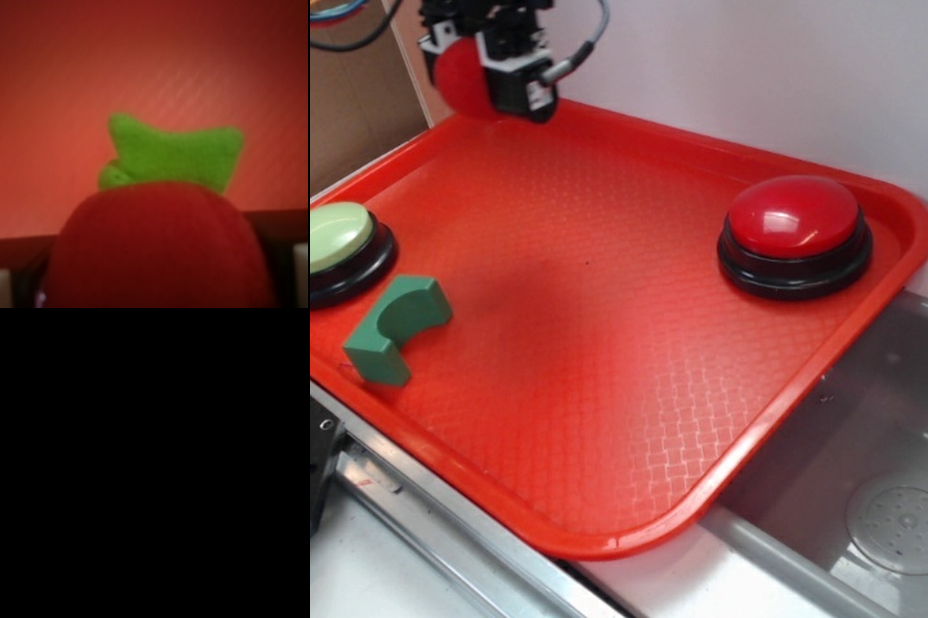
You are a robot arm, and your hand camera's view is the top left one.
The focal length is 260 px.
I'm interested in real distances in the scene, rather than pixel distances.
Say how far the spot at (12,93) is from the spot at (303,25).
I get 0.179 m.
depth from camera for the spot at (41,76)
Around 0.148 m.
Is the spot at (12,174) at less than 0.07 m from the camera?
Nope.
If you stretched a string from the spot at (72,83) straight to the spot at (188,100), how long would it be?
Best guess: 0.068 m.
Between the spot at (41,76) and the spot at (217,35), how far is it?
Approximately 0.105 m.
Tell me the distance from the camera to the spot at (303,25).
Depth: 0.154 m.
